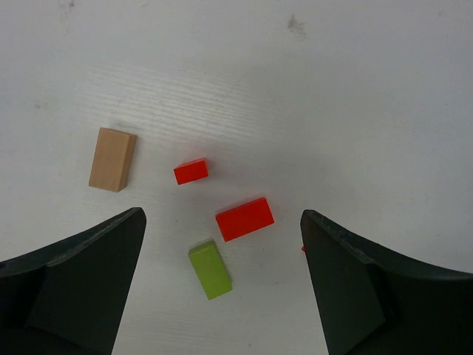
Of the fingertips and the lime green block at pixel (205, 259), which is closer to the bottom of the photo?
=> the lime green block at pixel (205, 259)
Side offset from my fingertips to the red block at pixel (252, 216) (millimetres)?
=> 23 mm right
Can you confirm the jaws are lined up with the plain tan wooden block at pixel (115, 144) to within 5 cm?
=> no
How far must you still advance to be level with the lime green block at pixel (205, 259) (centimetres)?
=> ~3.3 cm
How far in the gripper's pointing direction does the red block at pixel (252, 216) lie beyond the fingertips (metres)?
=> ~0.063 m
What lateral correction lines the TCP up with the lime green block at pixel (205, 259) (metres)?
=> 0.020 m left
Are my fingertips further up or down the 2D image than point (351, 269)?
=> up
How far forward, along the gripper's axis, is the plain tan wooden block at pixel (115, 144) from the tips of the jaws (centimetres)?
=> ~9.1 cm
